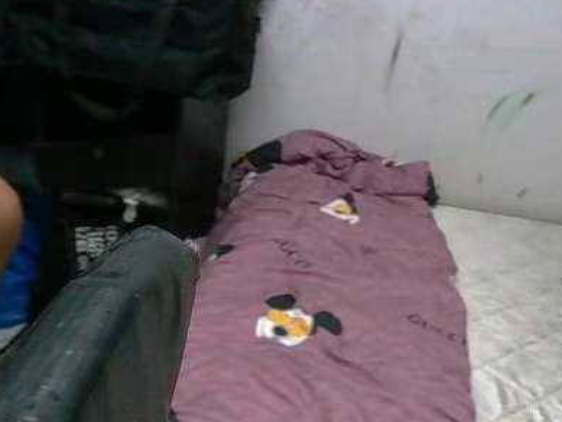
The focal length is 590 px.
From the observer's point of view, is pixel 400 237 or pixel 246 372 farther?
pixel 400 237

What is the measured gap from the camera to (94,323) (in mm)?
68

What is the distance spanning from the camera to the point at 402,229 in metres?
1.155

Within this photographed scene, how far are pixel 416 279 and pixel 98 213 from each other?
2.163 feet

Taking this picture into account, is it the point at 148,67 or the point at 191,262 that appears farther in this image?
the point at 148,67

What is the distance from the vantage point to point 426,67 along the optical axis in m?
1.354

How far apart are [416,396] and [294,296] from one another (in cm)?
25.9

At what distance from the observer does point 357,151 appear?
141.6 centimetres

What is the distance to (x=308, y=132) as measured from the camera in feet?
4.691

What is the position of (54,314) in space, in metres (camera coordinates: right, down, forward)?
(-0.026, 0.012, 0.069)

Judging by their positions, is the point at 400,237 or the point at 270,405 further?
the point at 400,237

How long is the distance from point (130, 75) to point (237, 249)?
36.9 centimetres

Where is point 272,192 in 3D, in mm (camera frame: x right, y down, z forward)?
(-16, -37, 1243)

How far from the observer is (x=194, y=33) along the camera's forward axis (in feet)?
3.567

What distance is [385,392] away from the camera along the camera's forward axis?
70.1 centimetres

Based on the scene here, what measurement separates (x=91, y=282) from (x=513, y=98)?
4.632 feet

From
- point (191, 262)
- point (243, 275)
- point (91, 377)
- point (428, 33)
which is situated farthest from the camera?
point (428, 33)

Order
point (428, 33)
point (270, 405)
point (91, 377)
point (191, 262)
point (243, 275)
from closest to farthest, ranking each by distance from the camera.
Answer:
point (91, 377), point (191, 262), point (270, 405), point (243, 275), point (428, 33)

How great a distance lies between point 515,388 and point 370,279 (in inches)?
11.39

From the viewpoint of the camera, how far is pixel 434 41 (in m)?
1.331

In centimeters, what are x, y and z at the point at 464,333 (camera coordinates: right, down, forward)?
(28.2, 18.8, 87.1)

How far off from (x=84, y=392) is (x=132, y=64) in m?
1.084

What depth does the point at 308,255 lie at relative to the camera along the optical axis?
1011 mm
